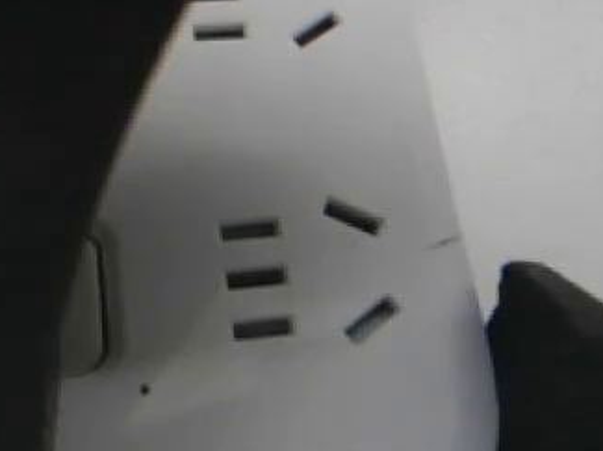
From the camera, how far is the spot at pixel (140, 416)? 10.8 centimetres.
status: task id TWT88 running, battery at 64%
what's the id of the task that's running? it's TWT88
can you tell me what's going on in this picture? a white panel with dark socket slots, which looks like part of a power strip, fills the middle of the view. dark, blurry shapes at the left and right edges are probably the gripper's fingers, and the surface behind is pale and plain.
Find the distance between the strip at (364, 420) and the camera. 11.4 centimetres.
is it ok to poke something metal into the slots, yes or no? no
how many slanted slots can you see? three slanted slots
